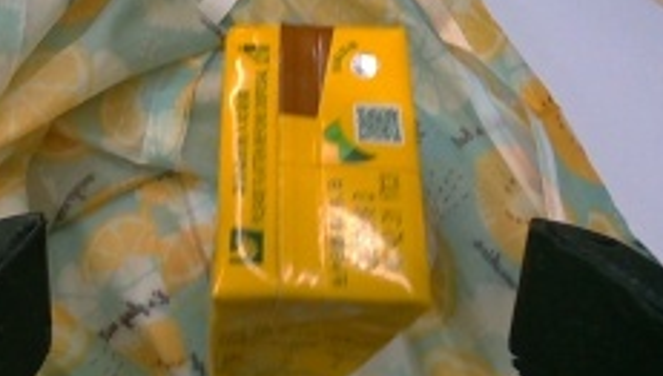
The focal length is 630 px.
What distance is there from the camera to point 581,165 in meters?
0.237

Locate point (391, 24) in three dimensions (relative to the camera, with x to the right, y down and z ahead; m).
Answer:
(0.021, -0.060, 0.237)

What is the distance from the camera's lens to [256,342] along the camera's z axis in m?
0.144

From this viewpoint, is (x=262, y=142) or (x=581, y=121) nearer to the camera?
(x=262, y=142)

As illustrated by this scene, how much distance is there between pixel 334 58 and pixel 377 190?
3.2cm

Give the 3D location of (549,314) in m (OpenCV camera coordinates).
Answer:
(0.030, 0.018, 0.094)

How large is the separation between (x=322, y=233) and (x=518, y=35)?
0.215 m

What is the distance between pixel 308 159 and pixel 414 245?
0.085 feet

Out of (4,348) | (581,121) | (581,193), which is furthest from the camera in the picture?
(581,121)

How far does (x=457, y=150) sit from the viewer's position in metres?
0.233

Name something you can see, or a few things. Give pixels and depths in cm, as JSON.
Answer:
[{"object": "yellow juice carton", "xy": [322, 213], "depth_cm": 12.0}, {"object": "lemon-print cloth", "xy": [87, 144], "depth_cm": 21.5}]

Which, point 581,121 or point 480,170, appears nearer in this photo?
point 480,170

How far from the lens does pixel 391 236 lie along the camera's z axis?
0.395 feet

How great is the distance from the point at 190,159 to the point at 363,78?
0.103 m

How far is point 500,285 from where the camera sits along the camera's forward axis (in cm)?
21.5

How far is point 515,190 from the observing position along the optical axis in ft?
0.769

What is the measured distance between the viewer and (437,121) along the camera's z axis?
0.239 m

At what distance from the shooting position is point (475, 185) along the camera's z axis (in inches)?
8.85
